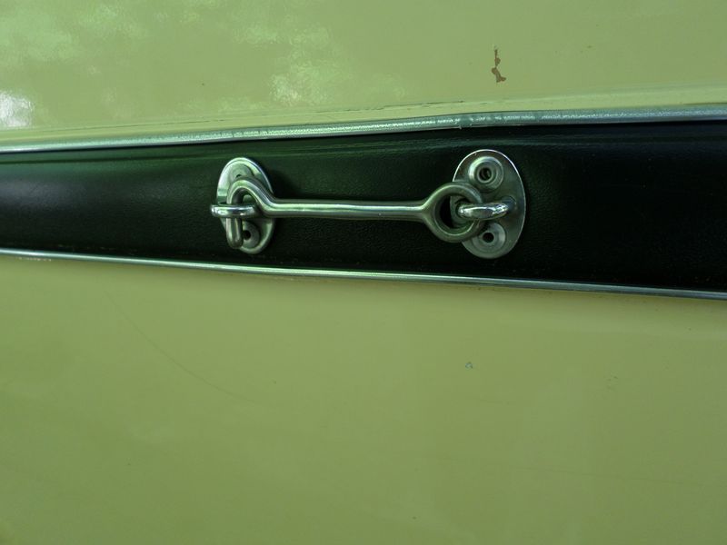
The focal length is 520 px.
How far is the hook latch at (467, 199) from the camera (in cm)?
19.5
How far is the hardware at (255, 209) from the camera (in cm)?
19.5
